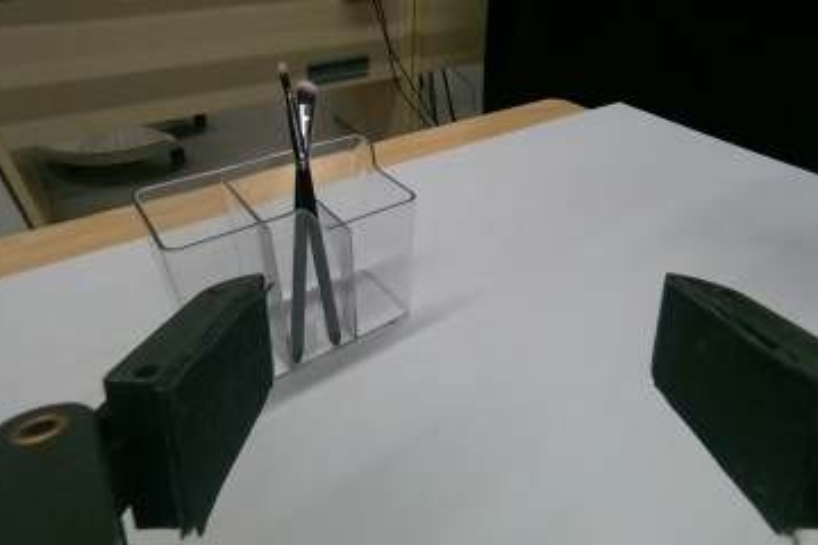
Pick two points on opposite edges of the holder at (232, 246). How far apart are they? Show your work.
Physical size ≈ 12.8 cm
Edges: (176, 297), (411, 194)
Apparent size = √((411 - 176)² + (297 - 194)²) = 257 px
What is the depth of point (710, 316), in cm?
8.1
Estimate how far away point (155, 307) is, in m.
0.316
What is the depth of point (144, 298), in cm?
32.1
